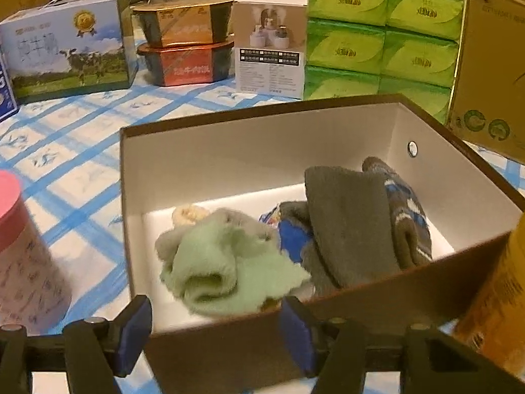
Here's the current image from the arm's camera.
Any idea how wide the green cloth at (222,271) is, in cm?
around 8.8 cm
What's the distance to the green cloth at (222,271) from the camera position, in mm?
around 291 mm
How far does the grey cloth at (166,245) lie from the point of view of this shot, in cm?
around 34.1 cm
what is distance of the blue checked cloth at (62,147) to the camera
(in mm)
around 589 mm
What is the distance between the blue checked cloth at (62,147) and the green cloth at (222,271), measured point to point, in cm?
around 42.5 cm
